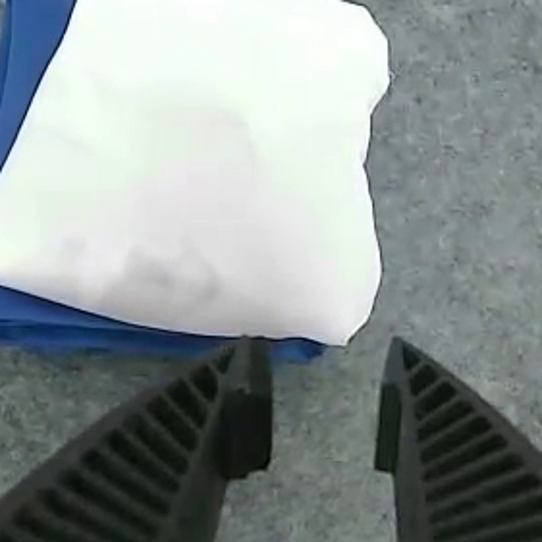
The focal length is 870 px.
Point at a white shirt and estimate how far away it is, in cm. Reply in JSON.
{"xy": [193, 172], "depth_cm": 29.5}
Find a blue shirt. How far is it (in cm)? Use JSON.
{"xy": [20, 64], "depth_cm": 31.0}
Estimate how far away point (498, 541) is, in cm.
9.1
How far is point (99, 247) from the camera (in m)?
0.28
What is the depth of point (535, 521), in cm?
9.3
